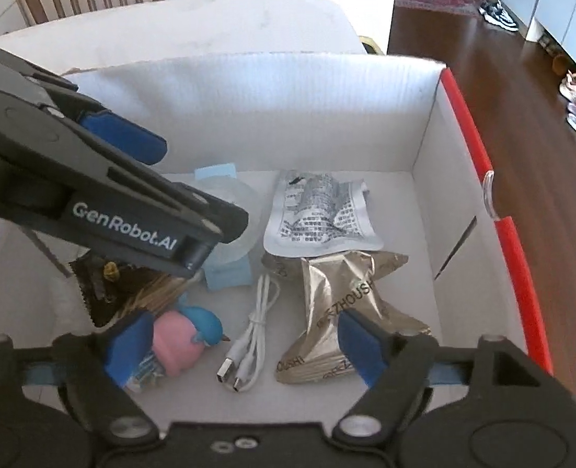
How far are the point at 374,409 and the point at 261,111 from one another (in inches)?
8.94

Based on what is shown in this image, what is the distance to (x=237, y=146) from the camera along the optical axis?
28.8 centimetres

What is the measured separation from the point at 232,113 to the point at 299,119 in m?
0.047

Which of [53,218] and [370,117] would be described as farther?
[370,117]

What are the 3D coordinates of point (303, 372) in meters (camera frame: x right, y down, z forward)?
(0.009, 0.074, 0.199)

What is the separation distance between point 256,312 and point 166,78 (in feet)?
0.521

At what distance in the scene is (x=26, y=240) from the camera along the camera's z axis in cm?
19.7

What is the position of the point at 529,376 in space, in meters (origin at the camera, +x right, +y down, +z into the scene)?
(0.055, 0.032, 0.071)

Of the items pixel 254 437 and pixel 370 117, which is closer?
pixel 254 437

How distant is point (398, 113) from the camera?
0.251 meters

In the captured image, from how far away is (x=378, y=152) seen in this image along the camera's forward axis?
28.5 cm

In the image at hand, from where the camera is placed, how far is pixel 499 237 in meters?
0.153

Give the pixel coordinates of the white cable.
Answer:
(253, 337)

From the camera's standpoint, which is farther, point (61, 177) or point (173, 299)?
point (173, 299)

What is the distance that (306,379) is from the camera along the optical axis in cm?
20.2

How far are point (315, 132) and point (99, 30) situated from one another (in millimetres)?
352

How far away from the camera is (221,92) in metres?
0.241

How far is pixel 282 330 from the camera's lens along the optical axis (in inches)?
8.92

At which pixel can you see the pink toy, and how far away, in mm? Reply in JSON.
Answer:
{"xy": [180, 337], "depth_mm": 201}
